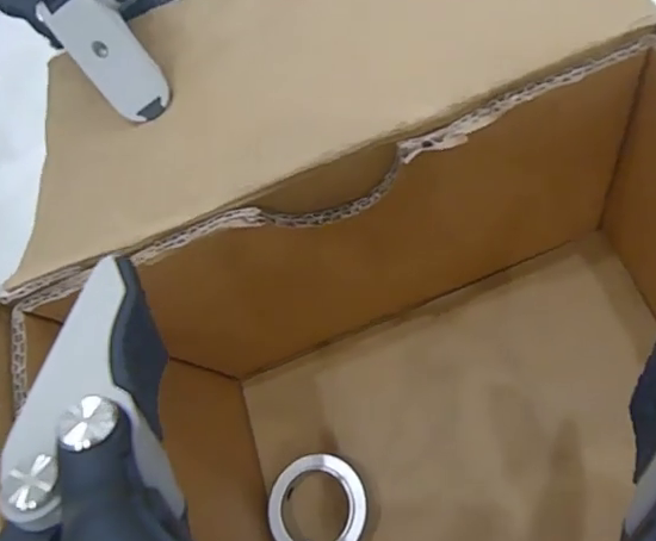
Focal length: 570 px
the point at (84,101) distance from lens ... 0.226 meters
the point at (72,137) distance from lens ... 0.220 meters
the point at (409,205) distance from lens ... 0.209 meters
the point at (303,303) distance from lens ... 0.263 meters
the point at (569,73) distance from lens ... 0.165 meters
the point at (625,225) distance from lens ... 0.248 meters
